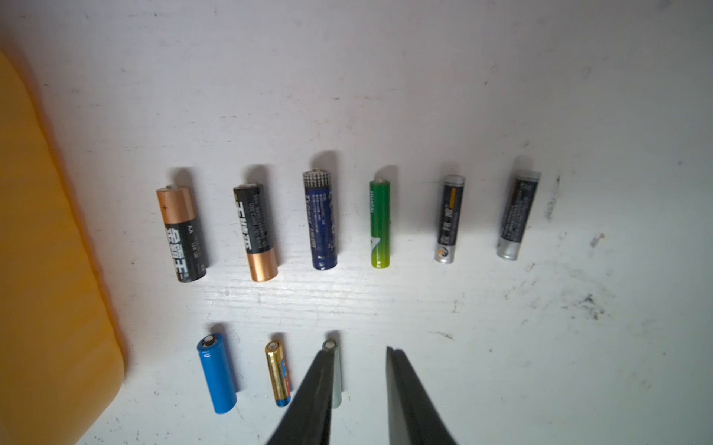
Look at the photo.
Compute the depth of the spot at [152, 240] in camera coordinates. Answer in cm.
14.3

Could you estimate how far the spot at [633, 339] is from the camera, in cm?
14.4

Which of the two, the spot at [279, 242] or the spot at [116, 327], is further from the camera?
spot at [116, 327]

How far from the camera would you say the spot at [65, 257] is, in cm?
13.2

